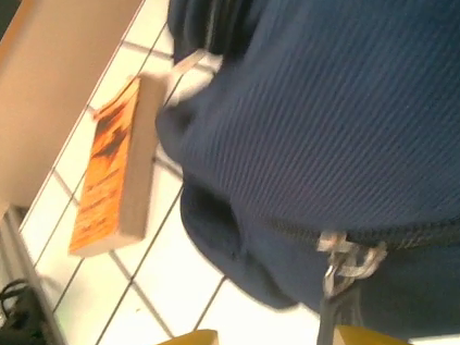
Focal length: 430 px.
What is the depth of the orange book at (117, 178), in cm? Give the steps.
True size ≈ 18.3 cm
Endpoints: (104, 251), (138, 75)
Size in the image = sqrt((138 - 104)^2 + (251 - 75)^2) = 179 px
Distance from the camera = focal length * true size / size in the image = 430 * 18.3 / 179 = 44.0 cm
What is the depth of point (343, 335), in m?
0.084
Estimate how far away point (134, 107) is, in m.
0.430
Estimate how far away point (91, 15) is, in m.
0.615
